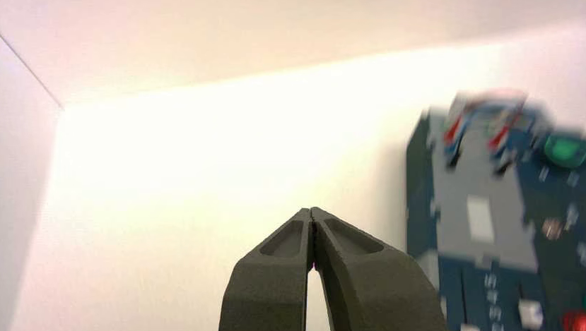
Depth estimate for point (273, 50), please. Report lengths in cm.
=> Around 56.9 centimetres.
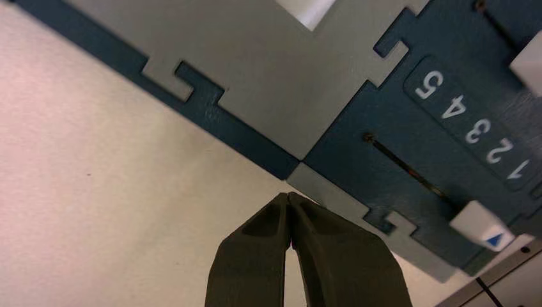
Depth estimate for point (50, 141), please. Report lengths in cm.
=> Around 18.1 centimetres.
